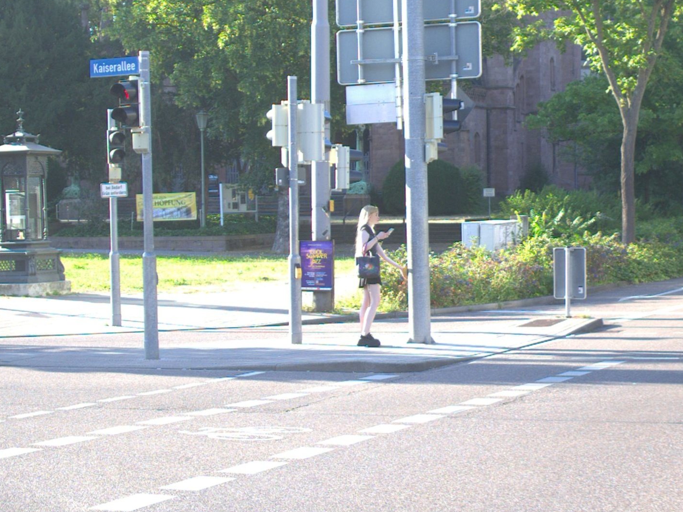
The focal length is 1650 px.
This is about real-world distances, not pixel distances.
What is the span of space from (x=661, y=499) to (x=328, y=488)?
72.9 inches

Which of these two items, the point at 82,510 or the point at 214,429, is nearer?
the point at 82,510

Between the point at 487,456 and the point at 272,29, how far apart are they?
4173 cm

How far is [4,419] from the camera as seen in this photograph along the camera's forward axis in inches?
511

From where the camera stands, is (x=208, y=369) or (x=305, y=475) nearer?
(x=305, y=475)

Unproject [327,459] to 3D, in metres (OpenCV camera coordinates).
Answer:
(-0.09, 1.29, 10.60)

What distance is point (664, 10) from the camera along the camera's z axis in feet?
136

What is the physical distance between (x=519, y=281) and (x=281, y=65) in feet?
68.9

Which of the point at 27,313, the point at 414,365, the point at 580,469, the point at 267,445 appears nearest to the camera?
the point at 580,469

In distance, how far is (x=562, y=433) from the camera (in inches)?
463

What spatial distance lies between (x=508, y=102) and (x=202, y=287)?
1824 inches

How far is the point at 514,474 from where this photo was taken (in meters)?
9.94

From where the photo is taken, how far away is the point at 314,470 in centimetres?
1013

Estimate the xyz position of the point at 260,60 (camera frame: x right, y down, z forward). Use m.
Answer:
(-2.52, -6.00, 50.99)

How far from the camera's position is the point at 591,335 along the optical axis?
22.5m

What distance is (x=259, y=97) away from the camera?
53272 mm

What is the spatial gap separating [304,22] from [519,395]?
39.0 metres

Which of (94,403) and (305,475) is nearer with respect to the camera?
(305,475)

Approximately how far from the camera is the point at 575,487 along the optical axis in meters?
9.43

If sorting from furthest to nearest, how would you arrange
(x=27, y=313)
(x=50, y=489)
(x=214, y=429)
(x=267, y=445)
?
(x=27, y=313), (x=214, y=429), (x=267, y=445), (x=50, y=489)

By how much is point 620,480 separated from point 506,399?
4.76 m

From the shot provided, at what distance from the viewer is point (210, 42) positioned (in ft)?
179

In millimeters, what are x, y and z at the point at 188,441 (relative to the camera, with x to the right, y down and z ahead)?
(-1078, 1304, 11706)
